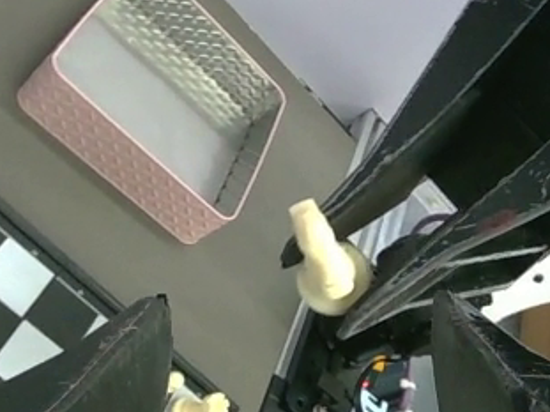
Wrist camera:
viewer distance to the knight @ (329, 267) (inches): 8
the spot at pixel (547, 4) depth (from camera) (inches): 8
true distance the spot at pixel (356, 345) to the spot at pixel (547, 4) (inches): 16
nearest to cam (the spot at pixel (356, 345)|the spot at pixel (363, 204)): spot at pixel (363, 204)
